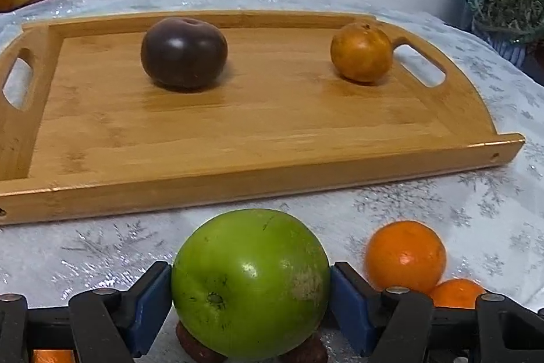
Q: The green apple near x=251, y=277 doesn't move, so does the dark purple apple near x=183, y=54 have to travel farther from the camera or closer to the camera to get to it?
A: closer
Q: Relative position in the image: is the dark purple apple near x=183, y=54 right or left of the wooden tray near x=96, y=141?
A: right
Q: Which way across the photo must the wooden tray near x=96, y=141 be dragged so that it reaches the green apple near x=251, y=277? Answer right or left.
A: right
